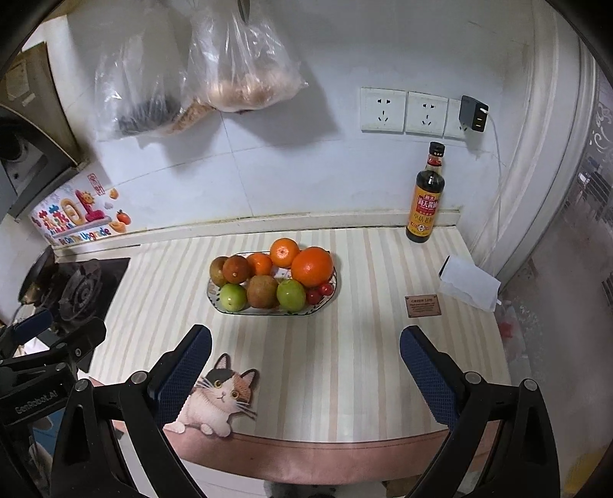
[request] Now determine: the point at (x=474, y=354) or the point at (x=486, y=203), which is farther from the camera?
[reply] The point at (x=486, y=203).
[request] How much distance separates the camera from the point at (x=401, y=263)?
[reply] 49.9 cm.
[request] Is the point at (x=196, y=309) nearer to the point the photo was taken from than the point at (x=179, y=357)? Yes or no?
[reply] No.
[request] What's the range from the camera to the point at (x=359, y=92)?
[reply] 33.4 cm.
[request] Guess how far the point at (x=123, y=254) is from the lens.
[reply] 63.4 cm.
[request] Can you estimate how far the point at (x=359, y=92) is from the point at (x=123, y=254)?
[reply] 82.2 cm.
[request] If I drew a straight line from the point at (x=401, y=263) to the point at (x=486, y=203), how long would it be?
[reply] 31.7 cm.
